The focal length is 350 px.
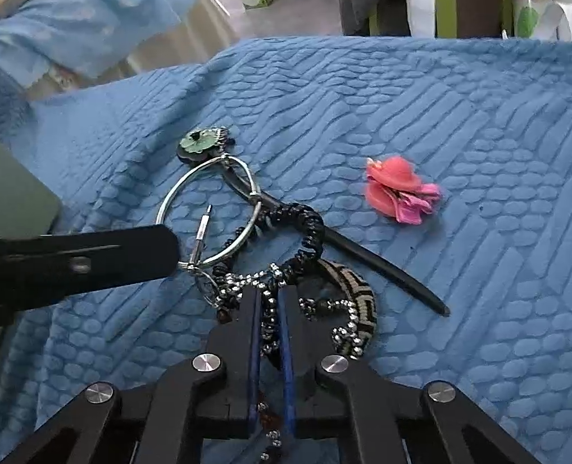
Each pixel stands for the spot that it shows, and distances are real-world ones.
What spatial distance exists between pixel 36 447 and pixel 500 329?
6.13 inches

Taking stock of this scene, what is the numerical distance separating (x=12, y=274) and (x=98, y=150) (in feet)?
0.72

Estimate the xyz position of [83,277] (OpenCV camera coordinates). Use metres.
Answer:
(-0.057, 0.014, 0.086)

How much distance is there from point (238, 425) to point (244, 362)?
0.059 ft

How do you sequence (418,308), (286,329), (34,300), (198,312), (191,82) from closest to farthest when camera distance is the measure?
(34,300), (286,329), (418,308), (198,312), (191,82)

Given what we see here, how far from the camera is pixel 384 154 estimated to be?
17.4 centimetres

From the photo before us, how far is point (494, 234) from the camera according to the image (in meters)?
0.14

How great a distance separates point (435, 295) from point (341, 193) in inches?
2.64

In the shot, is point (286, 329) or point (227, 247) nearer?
point (286, 329)

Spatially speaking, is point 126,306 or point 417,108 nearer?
point 126,306

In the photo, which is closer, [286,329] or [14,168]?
[286,329]

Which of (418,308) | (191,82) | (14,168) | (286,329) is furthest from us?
(191,82)

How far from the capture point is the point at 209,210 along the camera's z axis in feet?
0.59

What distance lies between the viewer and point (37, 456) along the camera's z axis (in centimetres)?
4.4

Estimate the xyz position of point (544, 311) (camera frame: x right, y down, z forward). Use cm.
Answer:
(11.2, 3.6, 11.6)

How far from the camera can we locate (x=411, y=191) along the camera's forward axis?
142 mm

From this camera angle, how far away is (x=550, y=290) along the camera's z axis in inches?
4.68

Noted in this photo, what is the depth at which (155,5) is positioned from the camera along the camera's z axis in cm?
53.7

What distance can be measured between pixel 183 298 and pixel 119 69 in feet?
1.99

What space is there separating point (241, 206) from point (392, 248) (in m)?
0.08

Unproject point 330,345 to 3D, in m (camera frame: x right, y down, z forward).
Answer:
(0.012, 0.032, 0.092)

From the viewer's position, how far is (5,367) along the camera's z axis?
0.496 feet

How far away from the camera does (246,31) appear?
3.670 ft
